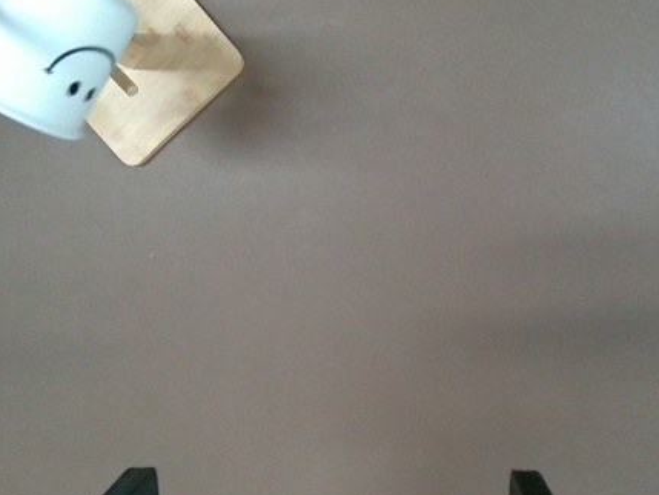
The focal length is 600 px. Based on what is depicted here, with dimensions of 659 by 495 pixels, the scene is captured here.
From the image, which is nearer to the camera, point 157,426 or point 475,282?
point 475,282

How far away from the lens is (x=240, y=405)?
64.7cm

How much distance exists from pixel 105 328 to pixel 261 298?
175mm

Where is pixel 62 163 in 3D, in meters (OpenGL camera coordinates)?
(-0.275, 0.086, -0.639)

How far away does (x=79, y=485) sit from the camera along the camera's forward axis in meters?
0.679

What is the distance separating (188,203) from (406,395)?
0.304 m

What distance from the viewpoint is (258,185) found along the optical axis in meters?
0.618

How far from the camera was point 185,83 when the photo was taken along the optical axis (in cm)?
60.8

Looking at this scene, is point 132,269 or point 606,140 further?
point 132,269

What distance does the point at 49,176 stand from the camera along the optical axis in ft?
2.107

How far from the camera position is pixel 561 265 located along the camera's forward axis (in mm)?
592

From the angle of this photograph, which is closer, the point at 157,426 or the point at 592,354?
the point at 592,354

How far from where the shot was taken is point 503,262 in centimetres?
59.8

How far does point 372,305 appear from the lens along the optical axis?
0.618 m

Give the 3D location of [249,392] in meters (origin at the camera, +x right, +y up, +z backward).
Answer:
(-0.086, -0.157, -0.644)

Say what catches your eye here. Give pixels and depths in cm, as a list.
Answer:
- cup [23, 33]: 32.5 cm

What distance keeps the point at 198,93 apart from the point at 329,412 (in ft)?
1.169

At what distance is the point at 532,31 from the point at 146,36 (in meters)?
0.375
